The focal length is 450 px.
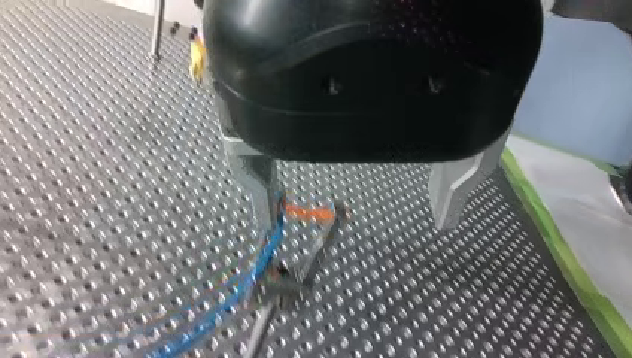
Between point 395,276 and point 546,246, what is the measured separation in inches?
10.43

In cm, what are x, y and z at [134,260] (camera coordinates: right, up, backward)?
(-14.6, -5.3, -35.6)

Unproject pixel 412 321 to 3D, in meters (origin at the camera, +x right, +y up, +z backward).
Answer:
(0.081, -0.114, -0.404)

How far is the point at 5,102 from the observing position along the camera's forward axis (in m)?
0.455

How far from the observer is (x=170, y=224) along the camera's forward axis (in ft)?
1.317

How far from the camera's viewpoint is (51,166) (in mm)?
406

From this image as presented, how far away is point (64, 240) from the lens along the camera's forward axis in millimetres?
349

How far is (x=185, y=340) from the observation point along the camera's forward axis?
0.317 meters

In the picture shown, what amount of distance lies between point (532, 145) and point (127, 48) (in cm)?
73.4

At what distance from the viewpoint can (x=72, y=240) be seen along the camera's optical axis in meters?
0.352

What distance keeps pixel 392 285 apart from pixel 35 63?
47.9cm

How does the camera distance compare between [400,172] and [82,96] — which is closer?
[82,96]

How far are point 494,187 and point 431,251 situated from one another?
23.7 cm

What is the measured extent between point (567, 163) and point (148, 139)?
2.477 feet

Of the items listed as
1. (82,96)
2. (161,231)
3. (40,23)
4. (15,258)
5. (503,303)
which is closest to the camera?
(15,258)

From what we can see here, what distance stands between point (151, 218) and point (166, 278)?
0.069m

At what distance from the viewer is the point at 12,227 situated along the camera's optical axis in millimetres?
342

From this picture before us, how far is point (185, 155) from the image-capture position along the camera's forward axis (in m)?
0.486

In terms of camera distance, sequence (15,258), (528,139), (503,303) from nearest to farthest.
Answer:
(15,258), (503,303), (528,139)

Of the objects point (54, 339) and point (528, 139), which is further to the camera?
point (528, 139)

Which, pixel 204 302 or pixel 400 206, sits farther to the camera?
pixel 400 206

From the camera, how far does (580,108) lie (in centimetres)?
105.1

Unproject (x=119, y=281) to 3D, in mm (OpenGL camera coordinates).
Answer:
(-149, -65, -338)
